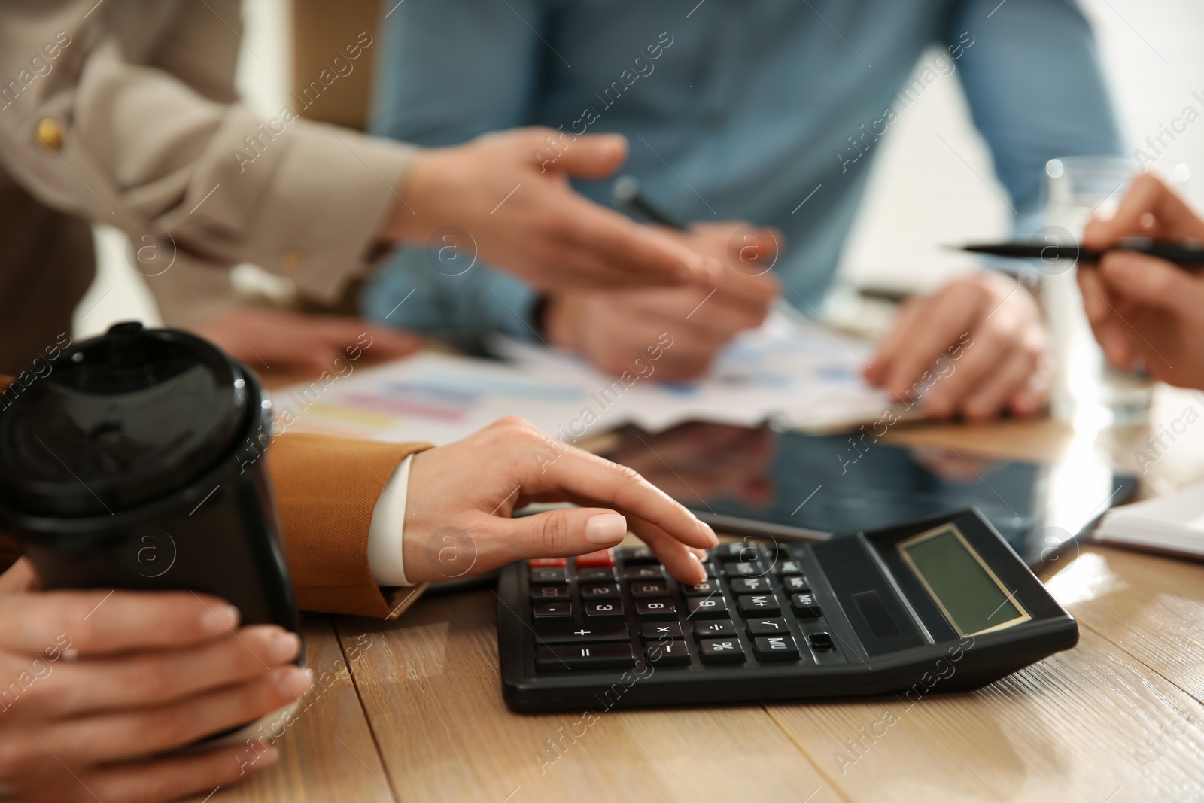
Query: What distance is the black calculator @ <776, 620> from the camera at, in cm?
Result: ~36 cm.
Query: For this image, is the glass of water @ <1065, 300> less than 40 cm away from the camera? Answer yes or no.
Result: No.
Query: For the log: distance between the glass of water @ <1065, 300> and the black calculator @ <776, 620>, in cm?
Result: ~40 cm.
